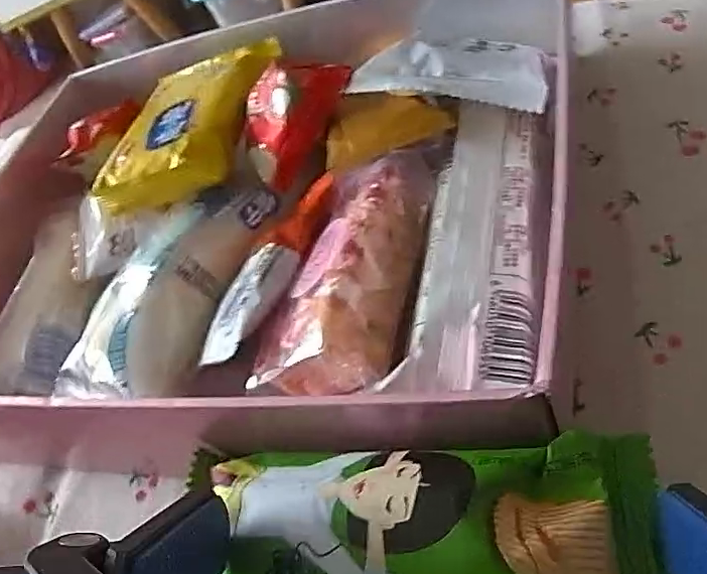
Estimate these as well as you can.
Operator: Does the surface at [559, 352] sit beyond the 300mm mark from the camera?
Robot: No
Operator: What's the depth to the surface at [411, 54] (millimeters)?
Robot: Approx. 244mm
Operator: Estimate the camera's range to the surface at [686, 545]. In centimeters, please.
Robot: Approx. 11cm
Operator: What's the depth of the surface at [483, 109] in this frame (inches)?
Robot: Approx. 10in
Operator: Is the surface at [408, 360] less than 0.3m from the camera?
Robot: Yes
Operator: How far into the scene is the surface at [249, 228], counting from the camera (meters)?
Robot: Approx. 0.27m
